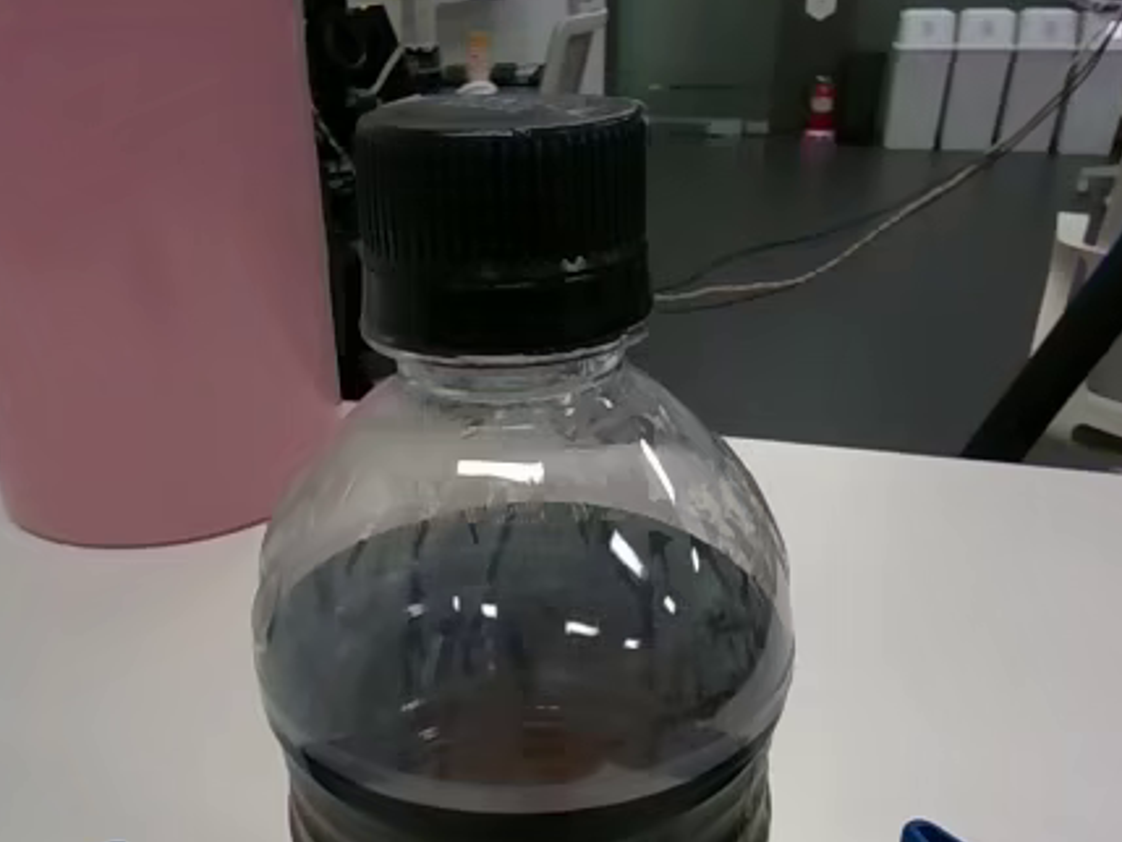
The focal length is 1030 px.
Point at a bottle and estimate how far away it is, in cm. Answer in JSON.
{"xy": [527, 749], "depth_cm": 10.6}
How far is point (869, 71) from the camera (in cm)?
575.2
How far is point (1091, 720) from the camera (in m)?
0.298
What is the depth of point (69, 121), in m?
0.321
